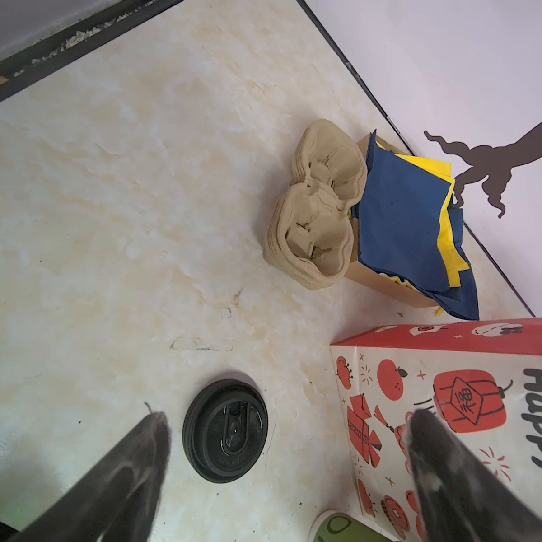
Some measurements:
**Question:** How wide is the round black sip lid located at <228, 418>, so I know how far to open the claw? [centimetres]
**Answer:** It's about 8.7 cm across.

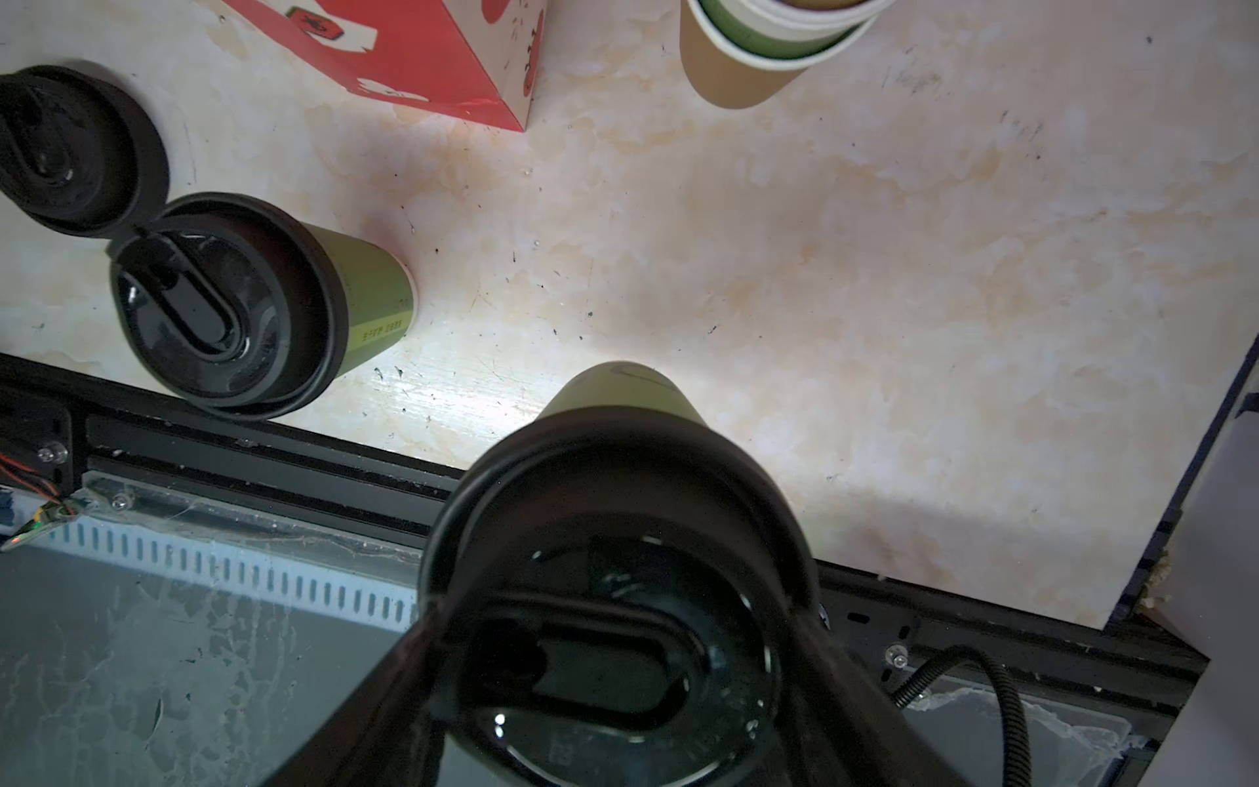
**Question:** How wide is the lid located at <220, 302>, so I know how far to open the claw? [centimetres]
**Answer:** It's about 7.5 cm across.

